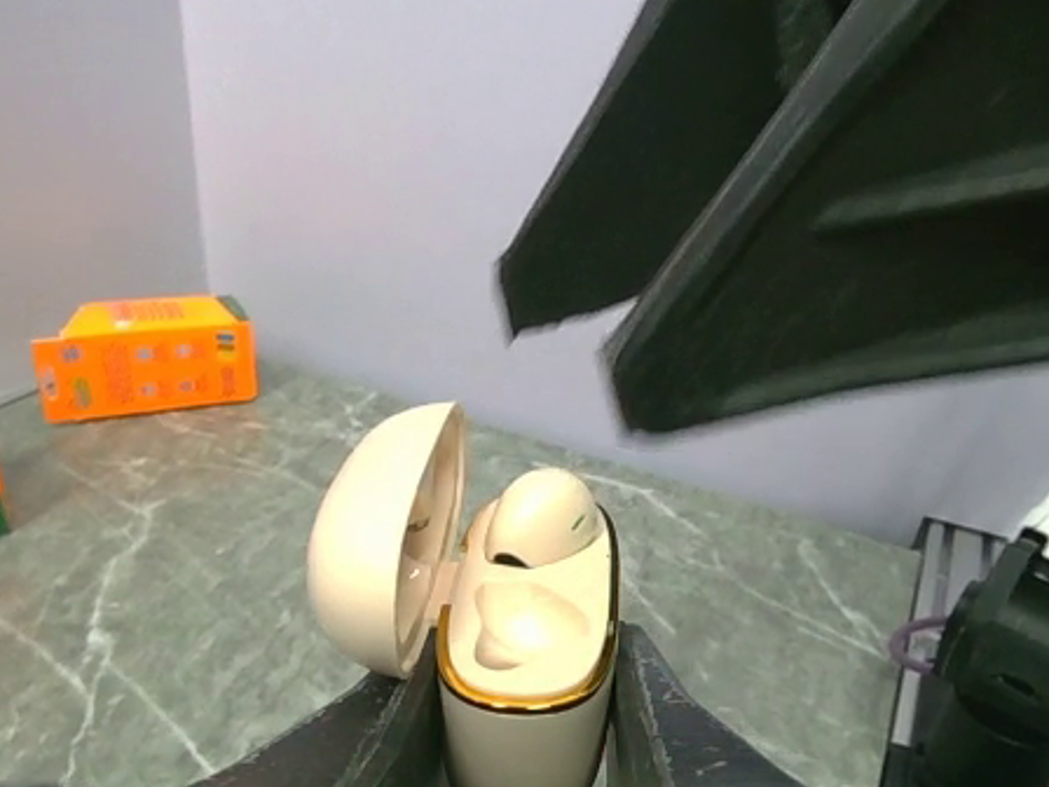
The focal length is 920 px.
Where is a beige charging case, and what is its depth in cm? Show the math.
Location: (528, 638)
Edge pixels: (361, 441), (603, 746)
Size in pixels = sqrt((603 - 361)^2 + (746 - 441)^2) = 389 px
Actual size ≈ 5.1 cm
Distance = focal length * actual size / size in pixels = 920 * 5.1 / 389 = 12.1 cm
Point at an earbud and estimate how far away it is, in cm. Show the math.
Location: (544, 521)
Edge pixels: (490, 517), (600, 517)
Size in pixels = 600 - 490 = 110 px
Actual size ≈ 1.6 cm
Distance = focal length * actual size / size in pixels = 920 * 1.6 / 110 = 13.4 cm
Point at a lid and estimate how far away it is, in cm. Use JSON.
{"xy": [387, 514], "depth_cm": 10.9}
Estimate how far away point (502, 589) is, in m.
0.125
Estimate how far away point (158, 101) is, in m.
0.788
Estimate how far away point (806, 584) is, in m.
0.649
